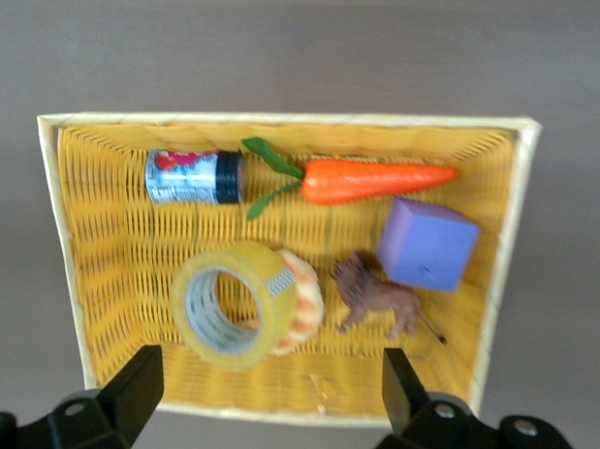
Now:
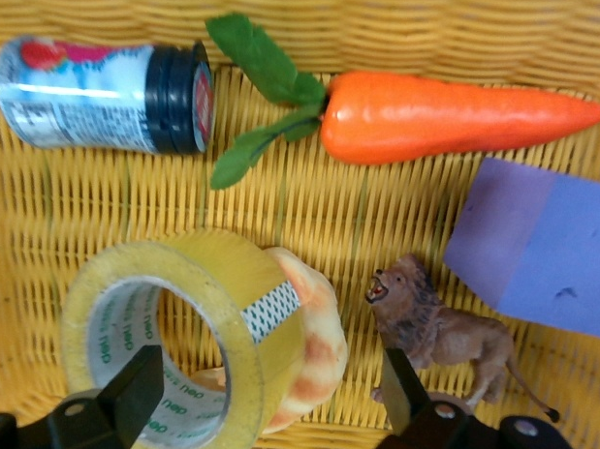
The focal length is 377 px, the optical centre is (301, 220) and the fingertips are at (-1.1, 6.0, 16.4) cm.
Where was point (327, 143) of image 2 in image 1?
[305, 195]
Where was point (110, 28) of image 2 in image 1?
[192, 143]
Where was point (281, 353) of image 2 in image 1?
[285, 304]
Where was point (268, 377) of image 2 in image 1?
[279, 317]
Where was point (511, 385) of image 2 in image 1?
[419, 323]
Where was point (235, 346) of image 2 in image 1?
[263, 300]
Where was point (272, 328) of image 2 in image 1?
[280, 291]
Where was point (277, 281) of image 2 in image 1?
[282, 267]
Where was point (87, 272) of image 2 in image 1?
[185, 265]
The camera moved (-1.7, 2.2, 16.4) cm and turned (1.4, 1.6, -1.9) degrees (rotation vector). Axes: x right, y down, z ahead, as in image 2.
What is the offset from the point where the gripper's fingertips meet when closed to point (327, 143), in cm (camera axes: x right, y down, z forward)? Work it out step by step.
Same point in image 1: (305, 195)
Lens distortion: small
With the camera's turn undone = (305, 195) rotated by (-1.4, -1.6, 1.9) degrees = (295, 204)
Shift in y = 204 - 143 = 61 px
Pixels from centre = 204 - 220 = -16 px
Depth = (focal length * move down - pixels from centre * move ahead) / shift = (377 * 2.2 - (-16) * 16.4) / 61 = (829.4 - (-262.4)) / 61 = 1091.8 / 61 = 17.9 cm
Right of the camera = (x - centre x) * depth / focal length = (327 - 301) * 17.9 / 377 = 1.2 cm
Down from the camera = (y - centre y) * depth / focal length = (143 - 220) * 17.9 / 377 = -3.7 cm
Offset = (right, down, depth) - fingertips = (1.2, -3.7, 17.9) - (-1.1, 6.0, 16.4) = (2.3, -9.7, 1.5) cm
Between the fingers? no
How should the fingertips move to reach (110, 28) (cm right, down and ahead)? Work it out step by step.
Same point in image 1: (192, 143)
Lens distortion: small
With the camera's turn undone = (192, 143) rotated by (-1.4, -1.6, 1.9) degrees = (184, 148)
Shift in y = 148 - 28 = 120 px
Pixels from centre = 148 - 220 = -72 px
Depth = (focal length * move down - pixels from centre * move ahead) / shift = (377 * 2.2 - (-72) * 16.4) / 120 = (829.4 - (-1180.8)) / 120 = 2010.2 / 120 = 16.8 cm
Right of the camera: about -8.6 cm
Down from the camera: about -8.7 cm
Offset = (right, down, depth) - fingertips = (-8.6, -8.7, 16.8) - (-1.1, 6.0, 16.4) = (-7.5, -14.7, 0.4) cm
Between the fingers? no
